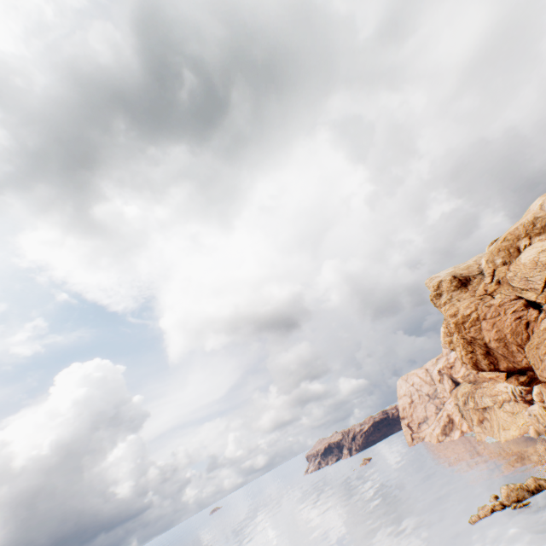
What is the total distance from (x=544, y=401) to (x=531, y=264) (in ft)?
164

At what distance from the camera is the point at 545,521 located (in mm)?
44375

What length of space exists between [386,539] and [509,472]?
33049 millimetres

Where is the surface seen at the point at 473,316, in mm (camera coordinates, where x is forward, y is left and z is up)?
(49719, -36590, -8002)

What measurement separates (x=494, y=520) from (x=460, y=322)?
37.5 m

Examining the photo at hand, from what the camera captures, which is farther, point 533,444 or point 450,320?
point 533,444

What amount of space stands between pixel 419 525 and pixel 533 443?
38.0 meters

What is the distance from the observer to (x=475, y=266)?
204 ft

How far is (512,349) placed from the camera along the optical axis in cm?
4416

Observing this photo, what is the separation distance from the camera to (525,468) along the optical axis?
61.7 meters

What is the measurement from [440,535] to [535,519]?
18062mm

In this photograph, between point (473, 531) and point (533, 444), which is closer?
point (473, 531)

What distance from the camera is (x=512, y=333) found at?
1713 inches

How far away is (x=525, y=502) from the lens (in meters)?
51.2

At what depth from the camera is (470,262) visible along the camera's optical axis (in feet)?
213

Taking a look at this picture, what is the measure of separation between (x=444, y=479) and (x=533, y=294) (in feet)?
219

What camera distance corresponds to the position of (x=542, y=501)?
49.2 metres

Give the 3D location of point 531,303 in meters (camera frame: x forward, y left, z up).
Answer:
(43.00, -40.78, -4.77)

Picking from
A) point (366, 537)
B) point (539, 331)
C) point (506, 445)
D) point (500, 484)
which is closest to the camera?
point (539, 331)

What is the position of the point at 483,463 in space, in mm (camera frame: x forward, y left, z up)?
(75000, -57773, -52383)

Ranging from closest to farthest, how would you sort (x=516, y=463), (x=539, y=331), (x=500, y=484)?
1. (x=539, y=331)
2. (x=500, y=484)
3. (x=516, y=463)

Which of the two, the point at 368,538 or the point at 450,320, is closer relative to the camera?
the point at 450,320

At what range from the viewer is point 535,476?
57.2 m
